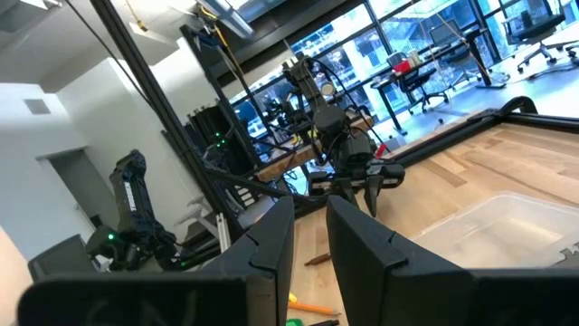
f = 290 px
1. Determine whether the spot at pixel <295, 165> is positioned farther from the camera than the spot at pixel <47, 218>. Answer yes or no.
No
2. Determine whether the spot at pixel <19, 49> is positioned farther from the camera than the spot at pixel <137, 107>. Answer yes or no.
No
3. Determine whether the spot at pixel <539, 214> is positioned farther from the camera than the spot at pixel <34, 61>. Answer yes or no.
No
4. How much is the distance from the spot at pixel <34, 61> to the spot at pixel <539, 214>? A rough figure will do.
4.1 m
5. How far does the spot at pixel <384, 54> lie from the point of view of this shot? A rough figure will do.
3.9 m
